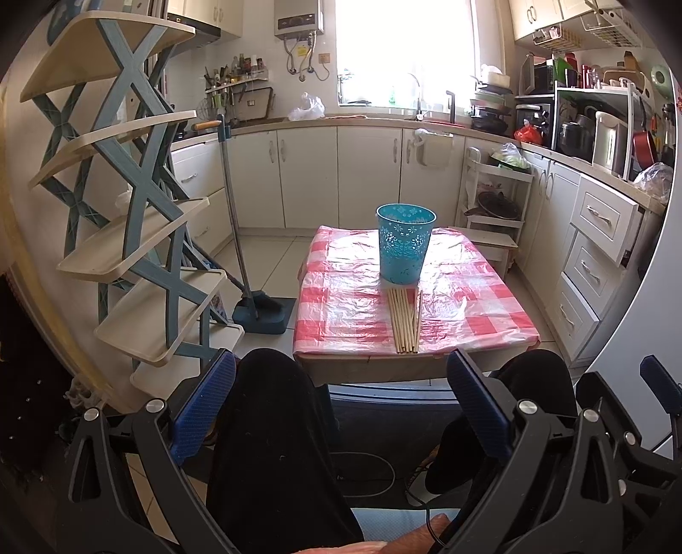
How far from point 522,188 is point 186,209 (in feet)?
5.244

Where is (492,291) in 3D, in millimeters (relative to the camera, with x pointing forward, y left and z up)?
(568, -378, -35)

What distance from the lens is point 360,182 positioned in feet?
4.945

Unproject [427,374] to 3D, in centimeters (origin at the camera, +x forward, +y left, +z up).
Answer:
(45.9, -16.9, -18.6)

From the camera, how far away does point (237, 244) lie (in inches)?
32.62

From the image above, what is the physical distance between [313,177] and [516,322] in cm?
139.6

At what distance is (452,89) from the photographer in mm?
1522

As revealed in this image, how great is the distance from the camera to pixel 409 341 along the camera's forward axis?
455 millimetres

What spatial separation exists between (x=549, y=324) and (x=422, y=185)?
1.055m

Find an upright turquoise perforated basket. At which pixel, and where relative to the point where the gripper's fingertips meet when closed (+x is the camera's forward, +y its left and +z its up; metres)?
(406,242), offset (0.410, -0.142, 0.108)

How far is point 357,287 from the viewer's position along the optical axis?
1.964 ft

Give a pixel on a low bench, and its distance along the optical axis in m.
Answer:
[341, 298], 0.563 m

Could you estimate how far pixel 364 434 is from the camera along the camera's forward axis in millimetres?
681

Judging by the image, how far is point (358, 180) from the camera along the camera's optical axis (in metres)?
1.507

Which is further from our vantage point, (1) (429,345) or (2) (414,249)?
(2) (414,249)

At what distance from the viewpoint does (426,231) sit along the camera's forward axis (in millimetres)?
530

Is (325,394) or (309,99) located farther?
(309,99)

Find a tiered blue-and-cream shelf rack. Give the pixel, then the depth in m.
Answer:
[144, 193], 0.264 m

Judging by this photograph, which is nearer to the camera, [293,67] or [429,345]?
[429,345]

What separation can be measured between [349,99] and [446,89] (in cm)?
78.4
